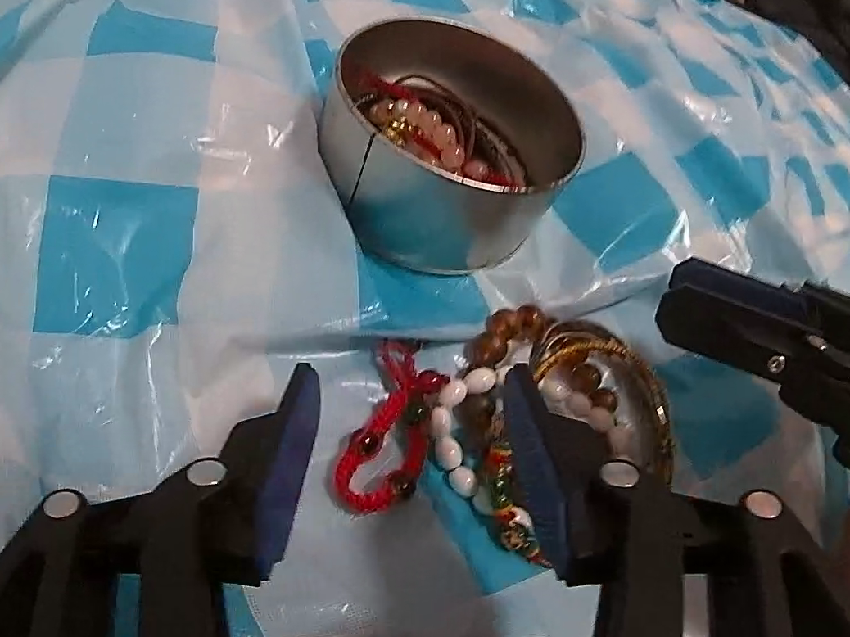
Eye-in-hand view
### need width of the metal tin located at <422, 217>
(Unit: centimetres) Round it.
Approximately 8 cm.

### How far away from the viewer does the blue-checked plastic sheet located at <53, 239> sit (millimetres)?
I'd estimate 139 mm.

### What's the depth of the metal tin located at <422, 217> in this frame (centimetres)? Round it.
Close to 17 cm.

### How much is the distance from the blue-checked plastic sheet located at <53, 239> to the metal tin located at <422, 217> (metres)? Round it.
Around 0.13 m.

